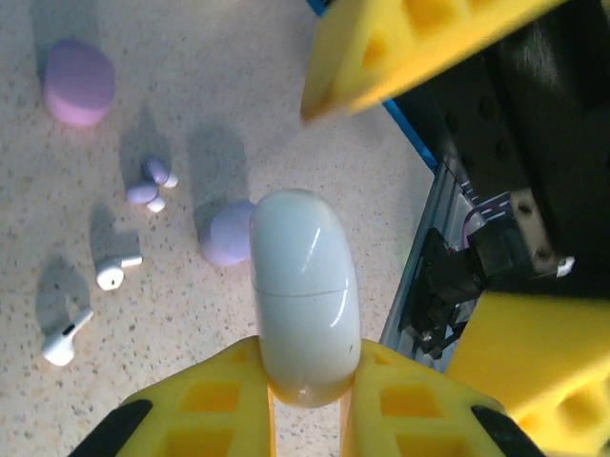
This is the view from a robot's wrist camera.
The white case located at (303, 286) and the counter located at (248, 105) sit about 35.7cm from each other.
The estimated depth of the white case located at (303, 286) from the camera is 6.5cm.
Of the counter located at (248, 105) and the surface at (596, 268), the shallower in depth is the surface at (596, 268).
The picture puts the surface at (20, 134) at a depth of 22.8cm.
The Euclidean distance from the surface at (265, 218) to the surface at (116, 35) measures 32.3cm.
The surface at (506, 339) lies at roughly 10.6cm from the camera.
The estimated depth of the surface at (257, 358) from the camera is 7.5cm.
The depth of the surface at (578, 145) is 11.2cm.
